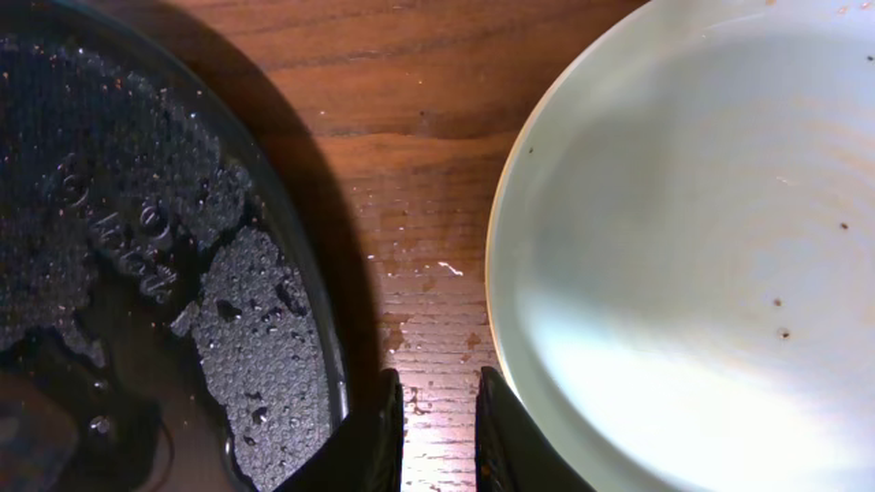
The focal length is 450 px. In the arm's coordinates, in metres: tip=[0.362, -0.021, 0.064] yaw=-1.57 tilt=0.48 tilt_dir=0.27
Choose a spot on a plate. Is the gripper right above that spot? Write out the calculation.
Plate: at (681, 274)
Going straight down, the gripper lands at: (460, 343)
Error right in the picture ≈ 0.075 m
Error up in the picture ≈ 0.027 m
Picture right, in the arm's axes = (cos(yaw), sin(yaw)) = (cos(-1.57), sin(-1.57)) = (0.001, -1.000)
Picture up, in the arm's axes = (-sin(yaw), cos(yaw)) = (1.000, 0.001)
Move = error right * picture right + error up * picture up = 0.075 * (0.001, -1.000) + 0.027 * (1.000, 0.001) = (0.027, -0.075) m
Target = tip + move = (0.362, -0.021) + (0.027, -0.075) = (0.389, -0.096) m
Distance to move = sqrt(0.027^2 + (-0.075)^2) = 0.080 m
Lined up (within 0.02 m)? 0.080 >= 0.02, so no
